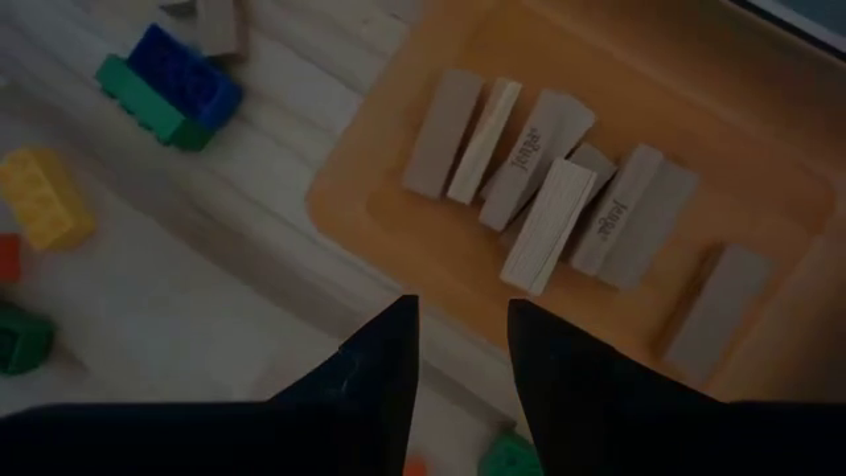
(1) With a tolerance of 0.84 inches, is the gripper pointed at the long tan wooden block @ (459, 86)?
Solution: nope
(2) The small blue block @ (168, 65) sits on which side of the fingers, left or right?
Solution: Left, no doubt.
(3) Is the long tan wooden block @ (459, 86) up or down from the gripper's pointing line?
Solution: Move up.
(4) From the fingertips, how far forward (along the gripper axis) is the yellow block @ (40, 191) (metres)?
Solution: Approximately 0.172 metres.
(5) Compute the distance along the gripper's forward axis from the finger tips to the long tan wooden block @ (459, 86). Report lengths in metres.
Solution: Approx. 0.169 metres.
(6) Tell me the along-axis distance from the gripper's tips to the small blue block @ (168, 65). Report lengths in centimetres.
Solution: 18.7 centimetres or so.
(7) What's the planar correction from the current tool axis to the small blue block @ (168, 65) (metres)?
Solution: Go 0.170 metres left and 0.064 metres up.
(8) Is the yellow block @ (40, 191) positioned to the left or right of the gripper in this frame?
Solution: The yellow block @ (40, 191)? left.
